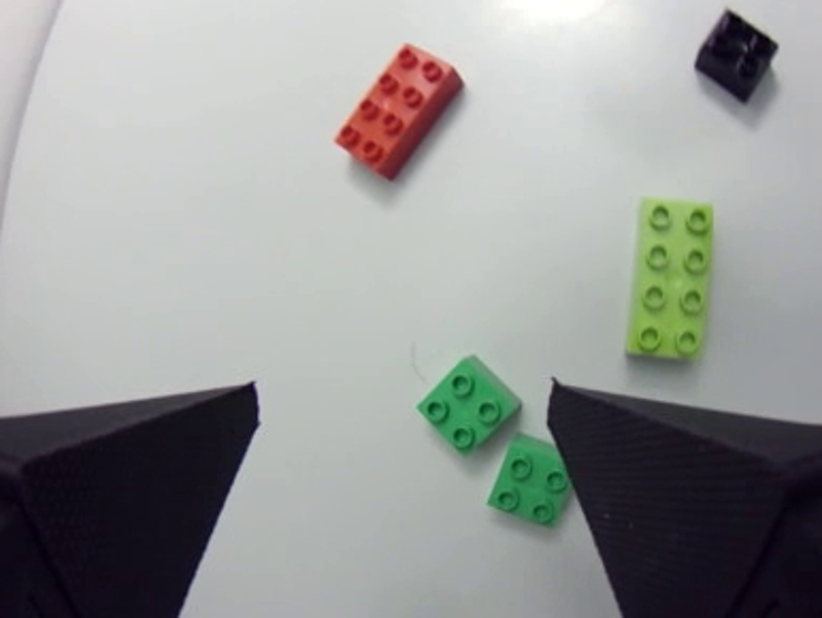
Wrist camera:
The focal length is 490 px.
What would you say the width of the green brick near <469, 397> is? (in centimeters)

Somewhere near 3.5cm.

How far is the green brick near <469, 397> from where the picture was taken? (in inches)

Maybe 7.7in.

